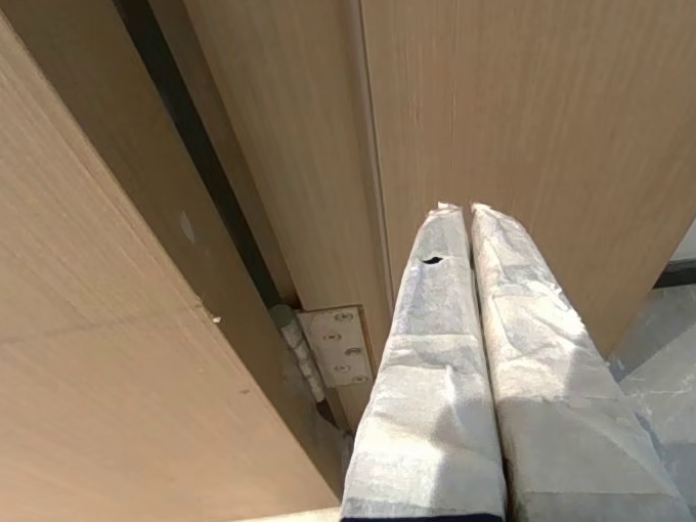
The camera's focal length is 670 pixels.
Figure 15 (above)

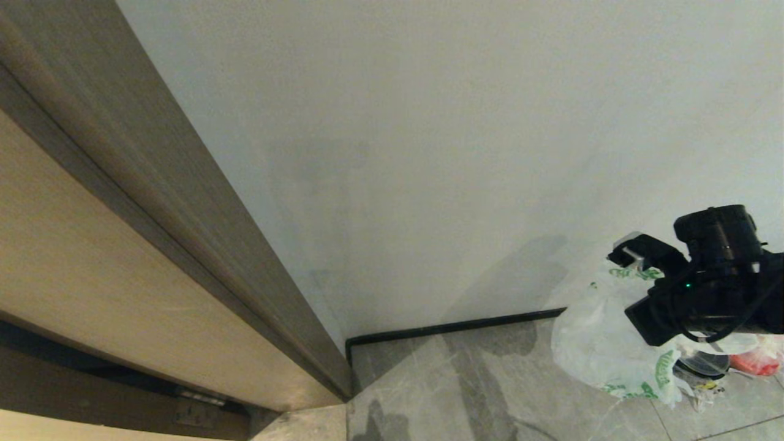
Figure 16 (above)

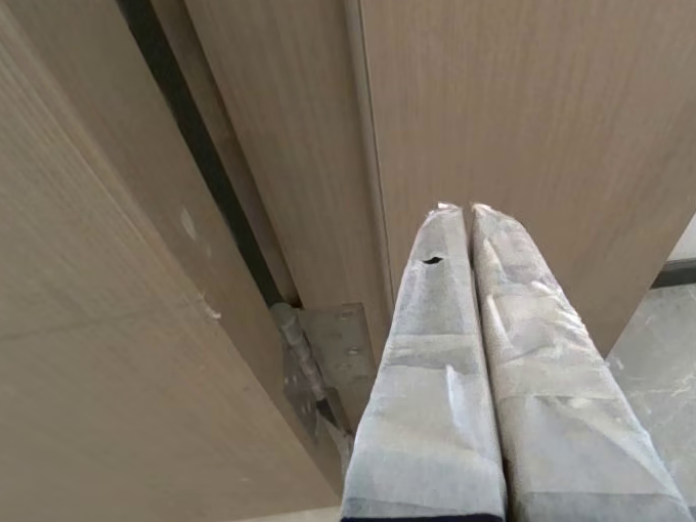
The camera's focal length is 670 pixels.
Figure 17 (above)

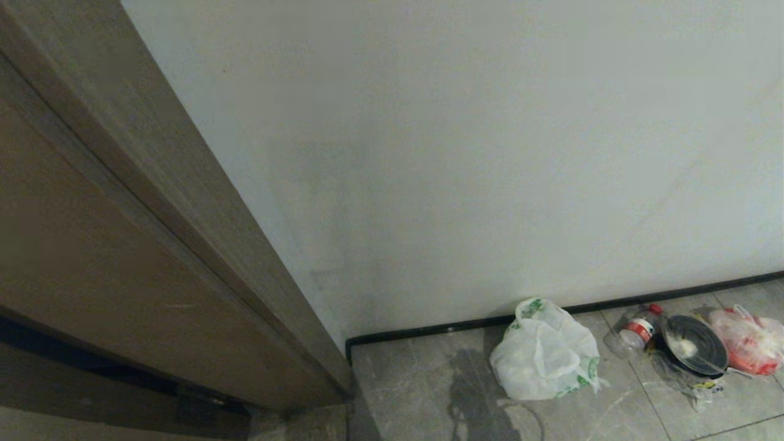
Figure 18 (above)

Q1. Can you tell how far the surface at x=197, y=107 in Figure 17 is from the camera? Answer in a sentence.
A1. From where the picture was taken, the surface at x=197, y=107 in Figure 17 is about 29.8 centimetres away.

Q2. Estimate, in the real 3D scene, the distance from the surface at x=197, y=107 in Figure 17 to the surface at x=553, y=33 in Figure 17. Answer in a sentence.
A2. The 3D distance between the surface at x=197, y=107 in Figure 17 and the surface at x=553, y=33 in Figure 17 comes to 15.2 centimetres.

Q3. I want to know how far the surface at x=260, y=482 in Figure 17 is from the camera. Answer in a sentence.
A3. The distance between the camera and the surface at x=260, y=482 in Figure 17 comes out to 58.9 centimetres.

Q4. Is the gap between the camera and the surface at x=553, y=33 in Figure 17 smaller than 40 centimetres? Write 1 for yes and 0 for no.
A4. 1

